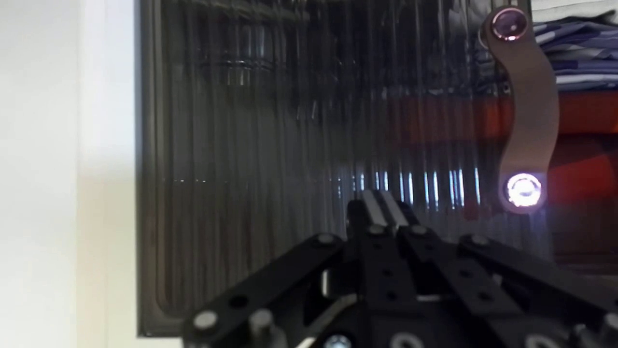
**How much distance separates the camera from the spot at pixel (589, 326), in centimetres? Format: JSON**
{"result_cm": 9.6}

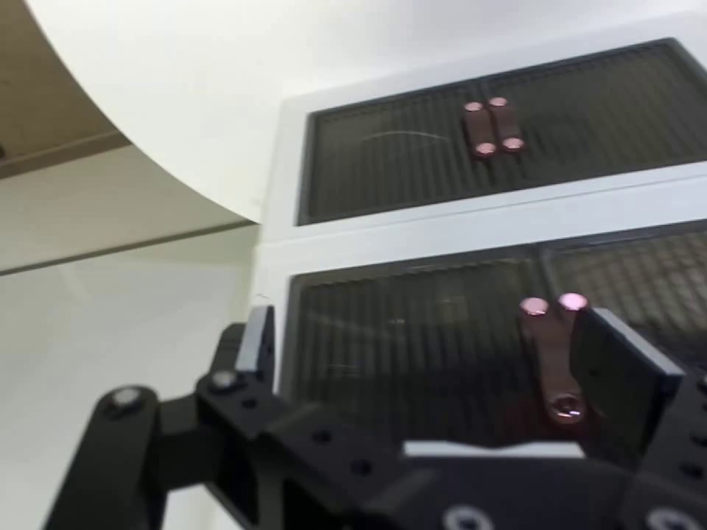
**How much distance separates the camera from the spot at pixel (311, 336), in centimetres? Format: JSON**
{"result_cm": 42.8}

